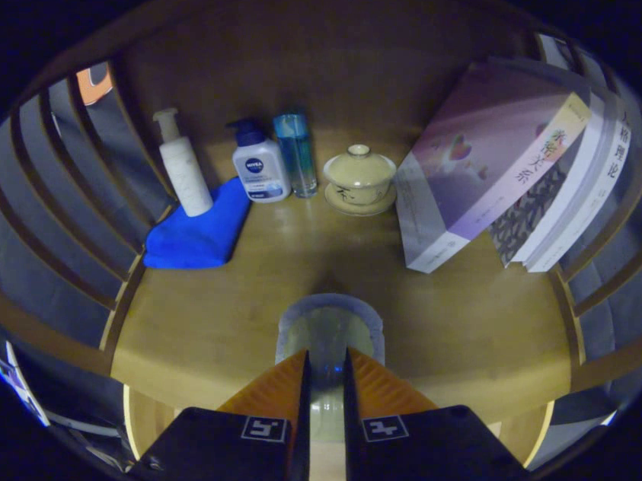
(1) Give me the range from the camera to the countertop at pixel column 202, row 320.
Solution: Approximately 21.9 centimetres
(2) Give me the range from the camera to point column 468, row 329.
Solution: Approximately 18.1 centimetres
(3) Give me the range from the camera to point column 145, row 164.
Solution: Approximately 27.9 centimetres
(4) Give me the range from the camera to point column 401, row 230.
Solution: Approximately 25.4 centimetres
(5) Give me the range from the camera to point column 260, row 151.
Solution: Approximately 26.2 centimetres
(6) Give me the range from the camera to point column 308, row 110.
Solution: Approximately 25.4 centimetres
